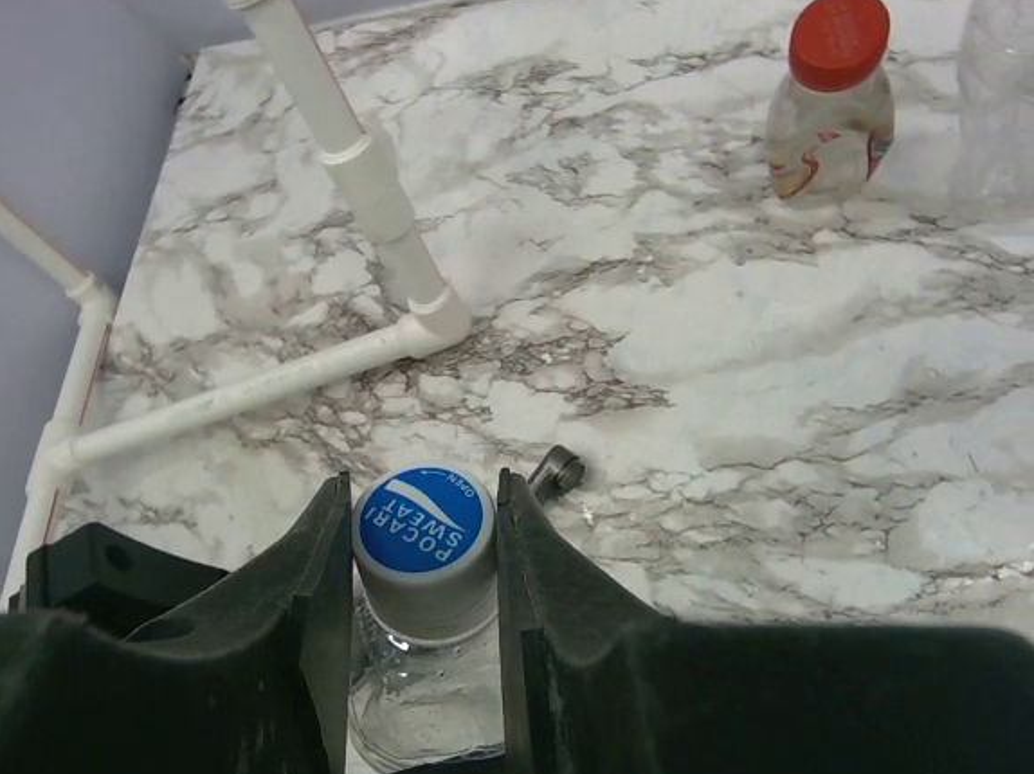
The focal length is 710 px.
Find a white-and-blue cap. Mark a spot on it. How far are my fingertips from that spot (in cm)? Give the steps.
Where the fingertips would meet: at (435, 495), depth ≈ 14.9 cm
White-and-blue cap: at (424, 533), depth ≈ 12.8 cm
Forward = object depth − fingertip depth = 12.8 − 14.9 = -2.1 cm
Right of the fingertips ≈ -0.1 cm
Down from the fingertips ≈ 0.4 cm
Distance = √(forward² + right² + down²) = √((-2.1)² + (-0.1)² + 0.4²) = 2.1 cm
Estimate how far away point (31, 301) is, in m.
0.668
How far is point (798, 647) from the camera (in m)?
0.033
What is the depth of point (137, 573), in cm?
16.9
